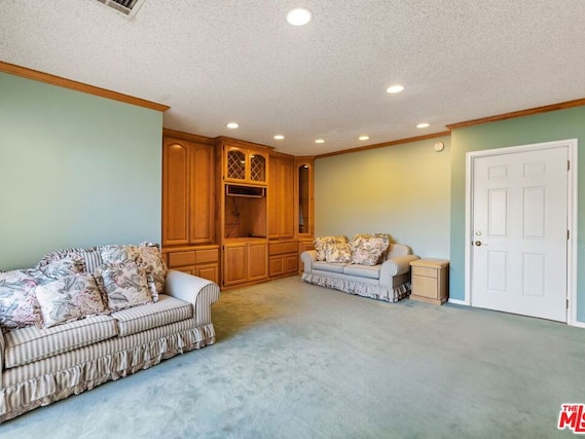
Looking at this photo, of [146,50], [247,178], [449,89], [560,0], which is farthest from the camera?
[247,178]

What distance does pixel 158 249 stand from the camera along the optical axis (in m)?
3.20

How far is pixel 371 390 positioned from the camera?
216cm

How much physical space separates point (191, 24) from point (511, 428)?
123 inches

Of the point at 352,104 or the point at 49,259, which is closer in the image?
the point at 49,259

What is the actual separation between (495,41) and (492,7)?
0.43 metres

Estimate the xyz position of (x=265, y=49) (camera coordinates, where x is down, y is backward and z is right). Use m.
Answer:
(-1.27, -2.31, -0.21)

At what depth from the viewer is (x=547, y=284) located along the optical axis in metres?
3.65

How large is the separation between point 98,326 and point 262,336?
1473 mm

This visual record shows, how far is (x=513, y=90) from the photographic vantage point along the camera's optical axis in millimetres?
3129

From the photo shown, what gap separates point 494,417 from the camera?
1.91 m

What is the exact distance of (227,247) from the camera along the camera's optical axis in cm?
492

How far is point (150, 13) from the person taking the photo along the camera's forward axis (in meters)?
1.88

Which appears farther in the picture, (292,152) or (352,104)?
(292,152)

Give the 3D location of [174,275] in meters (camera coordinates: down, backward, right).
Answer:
(0.56, -3.08, -1.20)

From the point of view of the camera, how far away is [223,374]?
7.62 ft

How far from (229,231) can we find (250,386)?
387 cm

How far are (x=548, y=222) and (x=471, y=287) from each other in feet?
3.78

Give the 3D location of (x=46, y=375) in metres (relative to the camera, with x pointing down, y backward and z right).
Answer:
(1.00, -1.90, -1.57)

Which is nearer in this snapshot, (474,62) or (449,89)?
(474,62)

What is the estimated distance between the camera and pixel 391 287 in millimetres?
4405

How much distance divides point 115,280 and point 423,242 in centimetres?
432

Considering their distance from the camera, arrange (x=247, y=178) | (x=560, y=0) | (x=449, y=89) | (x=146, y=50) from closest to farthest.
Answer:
(x=560, y=0), (x=146, y=50), (x=449, y=89), (x=247, y=178)
